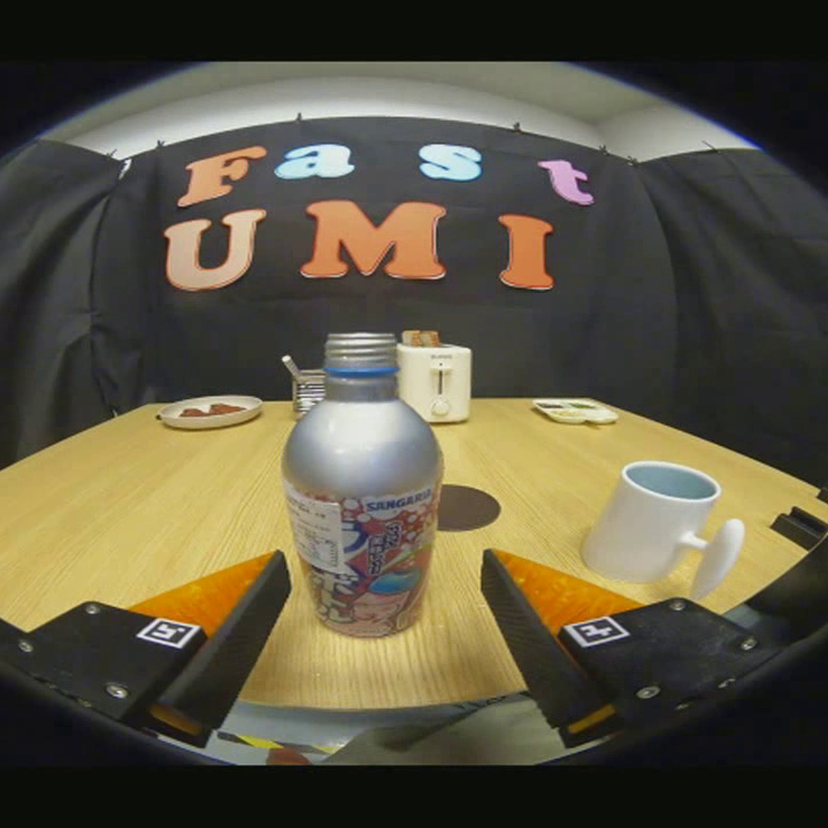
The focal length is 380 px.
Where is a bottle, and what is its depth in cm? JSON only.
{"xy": [363, 458], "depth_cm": 12.7}
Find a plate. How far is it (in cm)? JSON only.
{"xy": [206, 421], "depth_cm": 61.5}
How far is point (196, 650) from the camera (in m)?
0.07
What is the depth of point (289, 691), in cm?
12.9
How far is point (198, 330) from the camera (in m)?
0.85
